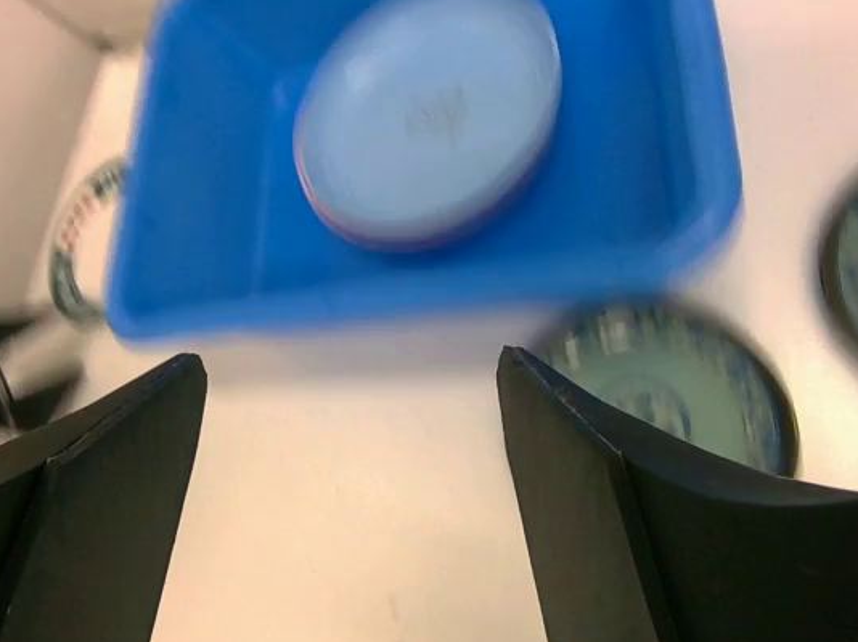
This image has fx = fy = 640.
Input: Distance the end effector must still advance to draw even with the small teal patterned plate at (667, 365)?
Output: 10.9 cm.
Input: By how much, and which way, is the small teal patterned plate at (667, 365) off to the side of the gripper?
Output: 17.0 cm to the right.
